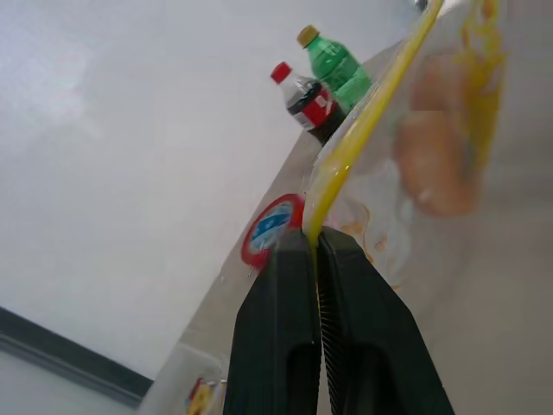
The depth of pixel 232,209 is 76.3 cm.
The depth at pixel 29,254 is 61.4 cm.
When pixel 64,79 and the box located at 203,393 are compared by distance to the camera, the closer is the box located at 203,393.
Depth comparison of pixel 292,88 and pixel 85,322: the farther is pixel 85,322.
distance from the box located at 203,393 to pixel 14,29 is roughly 70.6 cm
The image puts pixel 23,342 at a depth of 59.7 cm.
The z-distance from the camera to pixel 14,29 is 61.1 cm.
